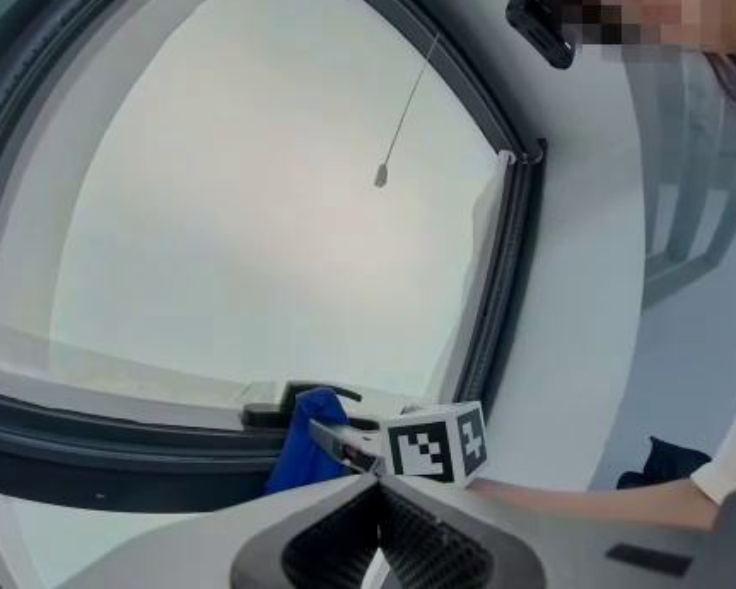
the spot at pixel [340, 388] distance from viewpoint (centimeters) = 36.3
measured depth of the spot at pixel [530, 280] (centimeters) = 57.1
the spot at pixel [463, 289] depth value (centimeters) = 56.7
